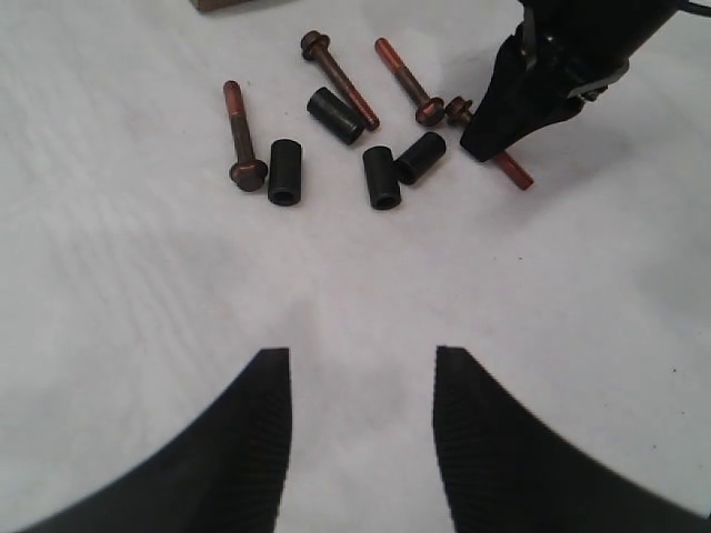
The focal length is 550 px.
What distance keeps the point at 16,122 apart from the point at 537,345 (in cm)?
29.1

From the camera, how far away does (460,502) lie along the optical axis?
9.8cm

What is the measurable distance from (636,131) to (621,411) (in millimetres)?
212

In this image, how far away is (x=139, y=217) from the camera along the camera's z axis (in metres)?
0.270

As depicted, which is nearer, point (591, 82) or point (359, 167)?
point (591, 82)

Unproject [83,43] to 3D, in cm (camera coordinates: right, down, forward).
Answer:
(-15.2, -11.1, 31.0)

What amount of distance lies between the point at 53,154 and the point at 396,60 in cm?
20.9

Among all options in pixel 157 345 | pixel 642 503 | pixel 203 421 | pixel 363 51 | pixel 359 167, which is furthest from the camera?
pixel 363 51

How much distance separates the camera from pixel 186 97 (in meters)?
0.311

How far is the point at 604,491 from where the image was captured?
6.6 centimetres

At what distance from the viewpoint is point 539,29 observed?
252 millimetres

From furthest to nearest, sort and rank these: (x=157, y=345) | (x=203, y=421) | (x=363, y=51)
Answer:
(x=363, y=51)
(x=157, y=345)
(x=203, y=421)

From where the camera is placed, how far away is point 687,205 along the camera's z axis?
37.6cm

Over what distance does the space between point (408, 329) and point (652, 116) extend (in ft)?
0.902

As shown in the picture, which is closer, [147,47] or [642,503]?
[642,503]

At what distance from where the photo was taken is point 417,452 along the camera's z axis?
25.1 cm

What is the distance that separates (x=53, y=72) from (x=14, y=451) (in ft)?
0.634

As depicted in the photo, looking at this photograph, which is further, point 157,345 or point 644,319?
point 644,319

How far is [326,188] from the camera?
0.307m

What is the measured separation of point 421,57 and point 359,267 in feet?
0.565

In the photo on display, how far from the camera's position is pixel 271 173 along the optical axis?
287 millimetres

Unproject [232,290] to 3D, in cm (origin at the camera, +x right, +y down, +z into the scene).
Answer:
(-5.9, 2.3, 26.4)

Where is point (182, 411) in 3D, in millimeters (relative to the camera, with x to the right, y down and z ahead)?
(-73, 72, 234)
